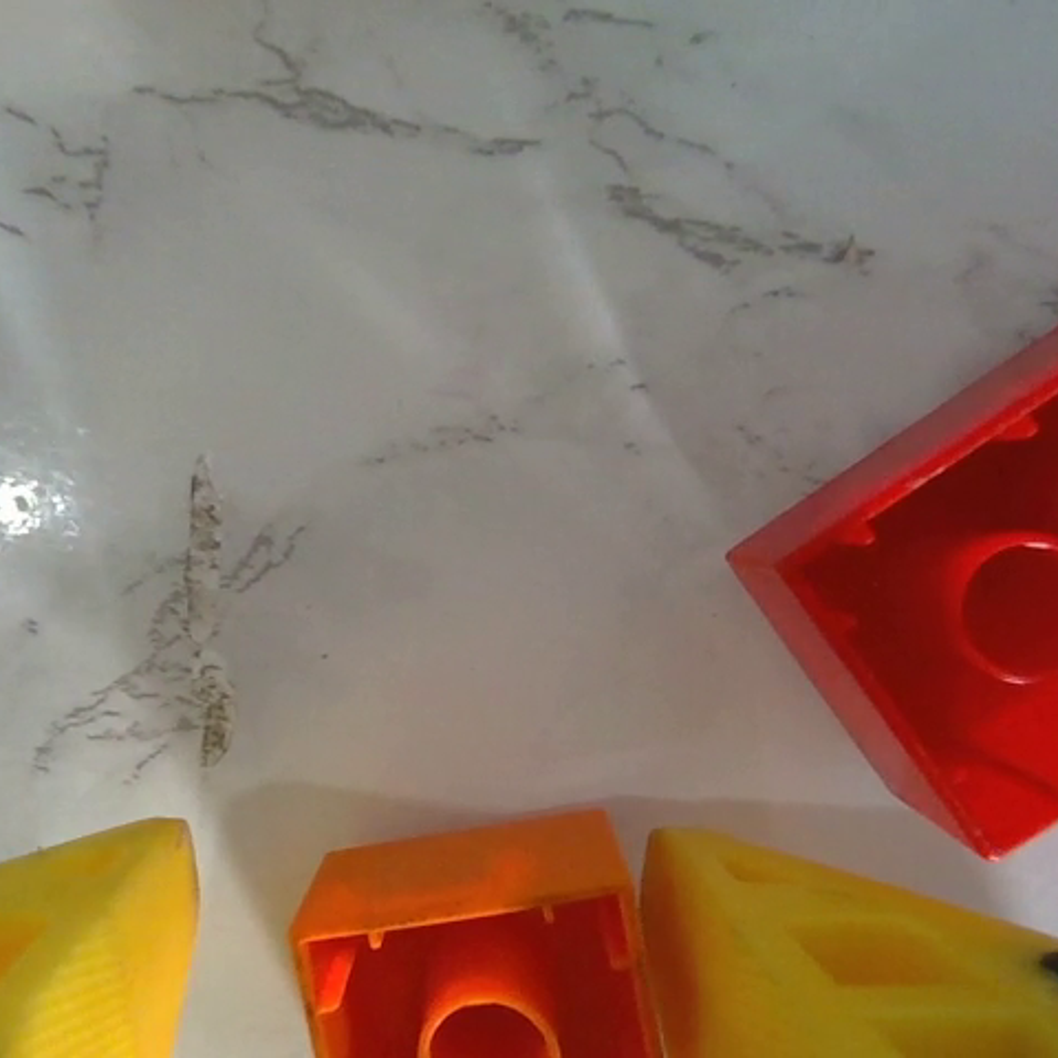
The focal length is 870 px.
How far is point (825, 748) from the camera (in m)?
0.096
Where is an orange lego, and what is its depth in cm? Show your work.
Position in the image: (472, 942)
Opposite edges: (300, 984), (638, 930)
Size in pixels = √((638 - 300)² + (984 - 930)²) = 342 px
Real size ≈ 3.3 cm
Depth = focal length · real size / size in pixels = 870 · 3.3 / 342 = 8.4 cm
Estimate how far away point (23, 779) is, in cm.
10.5
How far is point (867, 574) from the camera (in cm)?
7.8
